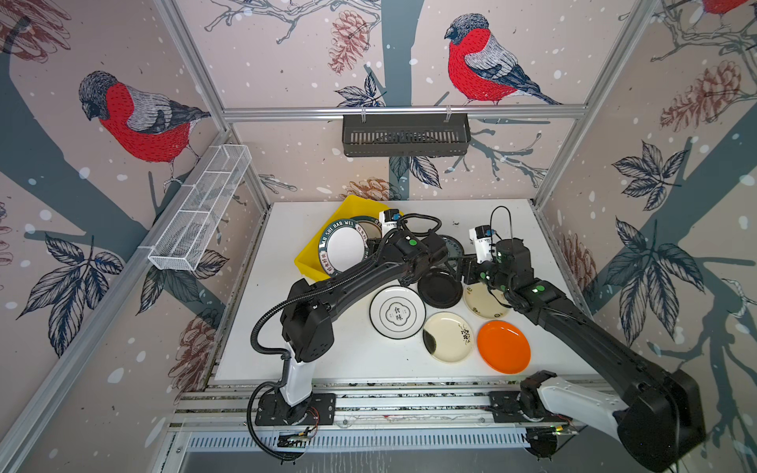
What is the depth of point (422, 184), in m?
1.237
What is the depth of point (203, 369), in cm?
86.2
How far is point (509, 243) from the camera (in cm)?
63.4
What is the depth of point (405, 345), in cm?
85.3
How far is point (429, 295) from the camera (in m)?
0.950
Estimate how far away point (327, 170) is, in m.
1.180
